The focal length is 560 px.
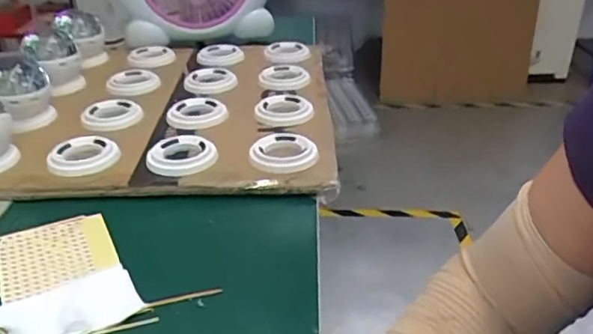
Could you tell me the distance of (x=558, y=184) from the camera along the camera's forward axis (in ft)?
1.016

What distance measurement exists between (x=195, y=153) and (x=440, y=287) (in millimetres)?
327

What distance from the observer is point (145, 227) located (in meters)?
0.549

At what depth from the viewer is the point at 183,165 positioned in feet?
1.882

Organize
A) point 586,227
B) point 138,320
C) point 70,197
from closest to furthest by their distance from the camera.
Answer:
point 586,227 → point 138,320 → point 70,197

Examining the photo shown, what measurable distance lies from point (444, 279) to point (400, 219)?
1762 millimetres

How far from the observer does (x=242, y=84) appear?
86.5 centimetres

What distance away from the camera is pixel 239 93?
83.9 cm

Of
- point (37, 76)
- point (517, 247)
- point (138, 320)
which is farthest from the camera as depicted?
point (37, 76)

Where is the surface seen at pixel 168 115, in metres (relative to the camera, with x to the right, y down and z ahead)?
(-0.162, -0.065, 0.707)

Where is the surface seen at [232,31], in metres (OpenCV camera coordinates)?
(-0.121, -0.258, 1.057)

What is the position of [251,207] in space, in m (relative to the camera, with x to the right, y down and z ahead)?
(-0.046, 0.041, 0.573)

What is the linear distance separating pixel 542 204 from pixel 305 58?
656 mm

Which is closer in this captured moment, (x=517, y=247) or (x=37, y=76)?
(x=517, y=247)

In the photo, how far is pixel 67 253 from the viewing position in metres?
0.483

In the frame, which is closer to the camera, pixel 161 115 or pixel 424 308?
pixel 424 308

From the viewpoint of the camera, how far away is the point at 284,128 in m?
0.655

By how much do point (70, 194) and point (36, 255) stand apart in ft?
0.328

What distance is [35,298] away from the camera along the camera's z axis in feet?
1.397

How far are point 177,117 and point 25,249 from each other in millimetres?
260

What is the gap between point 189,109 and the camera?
0.711 metres

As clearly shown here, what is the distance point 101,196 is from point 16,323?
0.185 metres
